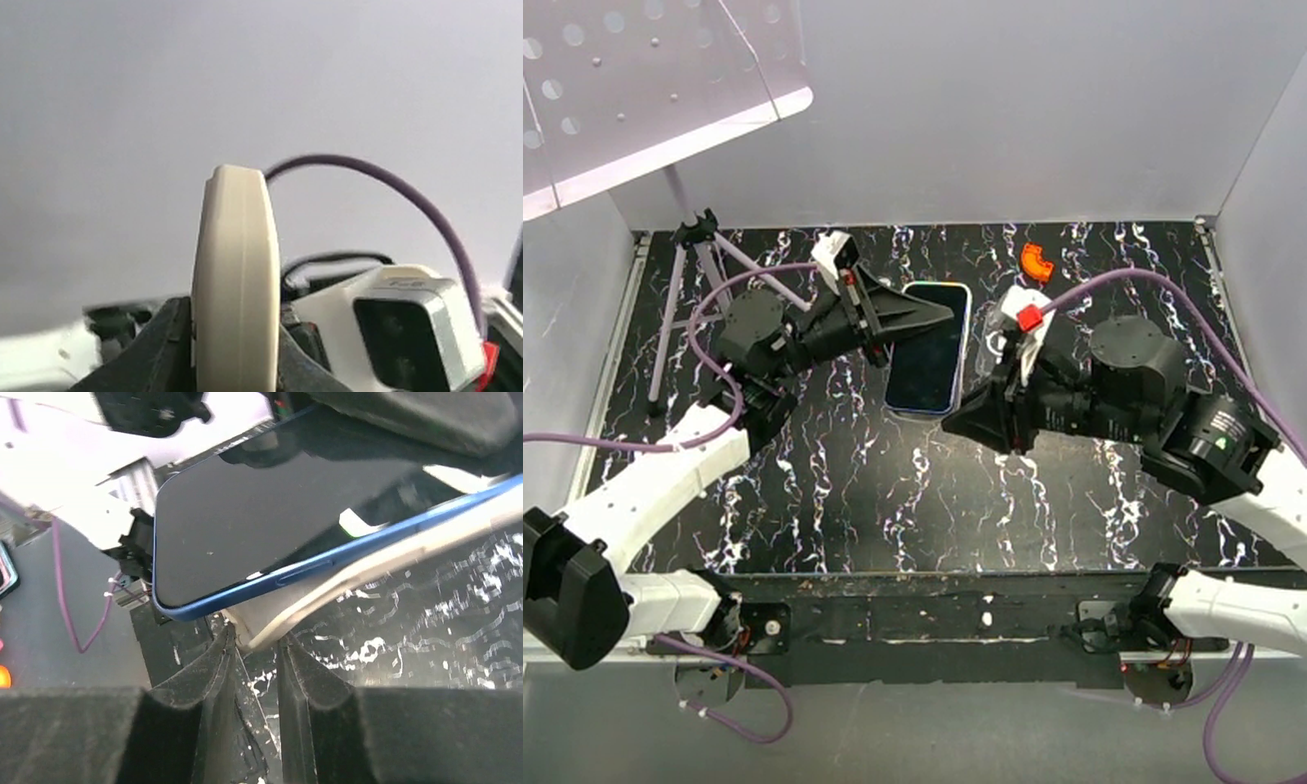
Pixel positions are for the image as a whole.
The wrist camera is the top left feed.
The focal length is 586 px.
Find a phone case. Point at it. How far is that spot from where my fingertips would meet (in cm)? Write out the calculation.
Where the fingertips would meet: pixel (218, 315), depth ~ 14.9 cm
Phone case: pixel (236, 240), depth ~ 9.6 cm
Ahead = object depth - fingertip depth = 9.6 - 14.9 = -5.3 cm
Right of the fingertips ~ 0.4 cm
Down from the fingertips ~ -1.9 cm
Straight-line distance = sqrt(ahead**2 + right**2 + down**2) = sqrt((-5.3)**2 + 0.4**2 + (-1.9)**2) = 5.6 cm
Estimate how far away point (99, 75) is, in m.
0.637
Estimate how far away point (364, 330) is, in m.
0.254
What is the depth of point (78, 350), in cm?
56.3
